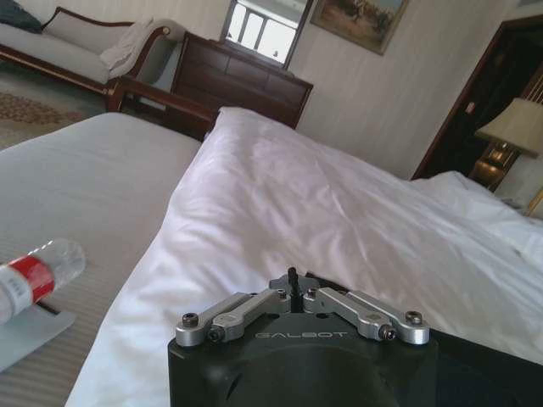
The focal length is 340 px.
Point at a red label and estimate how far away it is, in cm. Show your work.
Position in the image: (40, 279)
Edge pixels: (23, 257), (47, 294)
Size in the image = √((47 − 23)² + (294 − 257)²) = 44 px
Real size ≈ 5.6 cm
Depth = focal length × real size / size in the image = 340 × 5.6 / 44 = 43.3 cm
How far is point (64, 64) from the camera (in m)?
2.511
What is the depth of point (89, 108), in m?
2.705
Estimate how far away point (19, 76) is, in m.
2.757
